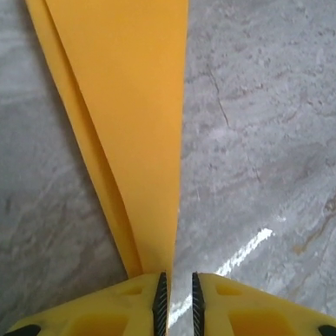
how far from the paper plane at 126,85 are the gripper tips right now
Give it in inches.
2.2 in
